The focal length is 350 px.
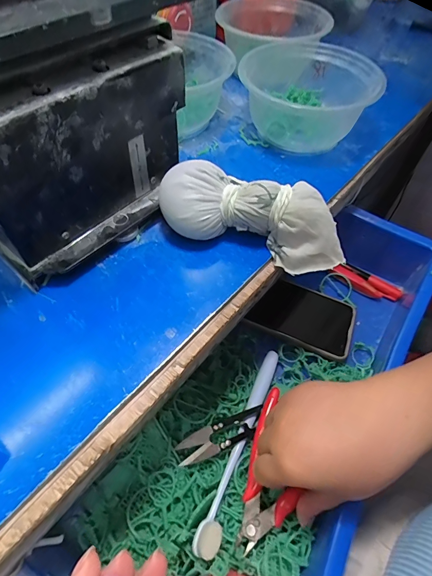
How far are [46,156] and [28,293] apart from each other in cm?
10.1

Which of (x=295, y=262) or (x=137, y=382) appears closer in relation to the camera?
(x=137, y=382)

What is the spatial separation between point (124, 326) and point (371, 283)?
30.7 cm

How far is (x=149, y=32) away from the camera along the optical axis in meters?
0.218

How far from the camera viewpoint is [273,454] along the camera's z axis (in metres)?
0.238

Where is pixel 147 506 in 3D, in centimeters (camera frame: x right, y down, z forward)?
(-5.5, 17.5, 27.6)

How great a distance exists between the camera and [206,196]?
25.6 centimetres

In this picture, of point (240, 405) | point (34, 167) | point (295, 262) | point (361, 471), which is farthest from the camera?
point (240, 405)

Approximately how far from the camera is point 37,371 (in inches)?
8.55

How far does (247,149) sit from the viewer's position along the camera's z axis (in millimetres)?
356

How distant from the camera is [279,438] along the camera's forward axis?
0.239 m

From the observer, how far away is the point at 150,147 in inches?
10.34

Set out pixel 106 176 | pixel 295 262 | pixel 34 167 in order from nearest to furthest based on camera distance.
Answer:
1. pixel 34 167
2. pixel 106 176
3. pixel 295 262

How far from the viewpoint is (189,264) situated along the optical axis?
0.880 feet

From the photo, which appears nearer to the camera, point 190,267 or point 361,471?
point 361,471

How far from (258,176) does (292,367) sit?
196 mm

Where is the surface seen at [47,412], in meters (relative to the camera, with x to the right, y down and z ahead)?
(-0.099, 0.073, 0.202)

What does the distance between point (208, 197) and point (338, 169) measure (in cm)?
16.2

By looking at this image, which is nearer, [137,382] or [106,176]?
[137,382]

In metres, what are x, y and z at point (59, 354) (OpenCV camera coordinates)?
(-0.101, 0.043, 0.224)

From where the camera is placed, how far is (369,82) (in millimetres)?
338

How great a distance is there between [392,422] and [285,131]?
27.8 cm

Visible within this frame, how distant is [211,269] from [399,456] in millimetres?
176
